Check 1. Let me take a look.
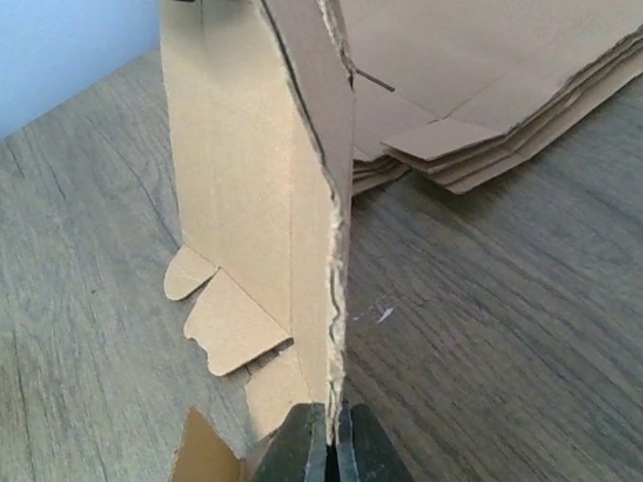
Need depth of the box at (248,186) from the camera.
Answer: 11.8 in.
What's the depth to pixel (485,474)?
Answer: 9.4 in.
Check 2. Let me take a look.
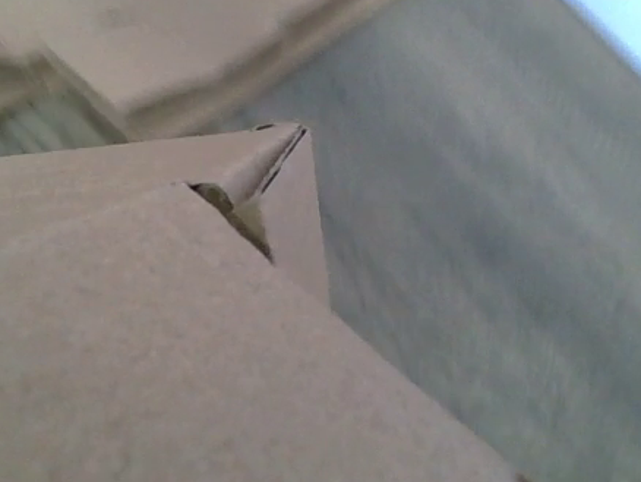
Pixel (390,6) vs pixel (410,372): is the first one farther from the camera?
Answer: Yes.
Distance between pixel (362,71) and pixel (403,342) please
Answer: 6.4 in.
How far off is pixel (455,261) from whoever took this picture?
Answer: 12.8 in.
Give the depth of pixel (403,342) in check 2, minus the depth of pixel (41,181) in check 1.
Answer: -9.0 in.
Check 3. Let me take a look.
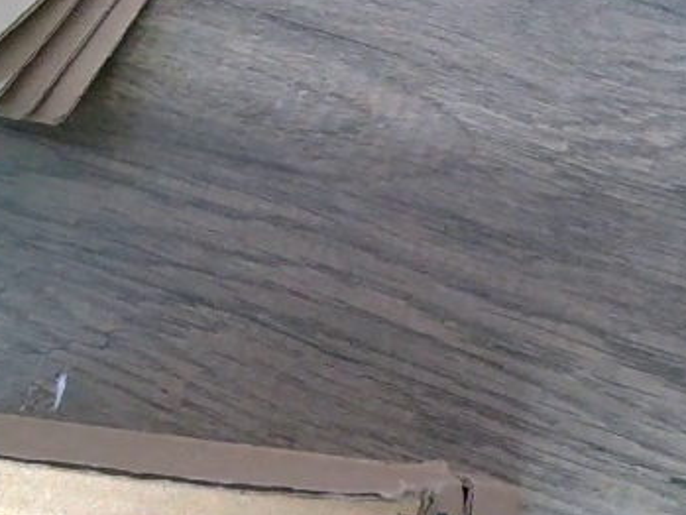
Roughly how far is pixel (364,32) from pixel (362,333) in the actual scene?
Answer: 3.9 in.
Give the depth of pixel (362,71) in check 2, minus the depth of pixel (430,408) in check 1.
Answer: 3.1 in.
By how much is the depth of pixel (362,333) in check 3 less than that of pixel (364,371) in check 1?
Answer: 2.3 in.
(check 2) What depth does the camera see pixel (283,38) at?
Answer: 12.2 in.
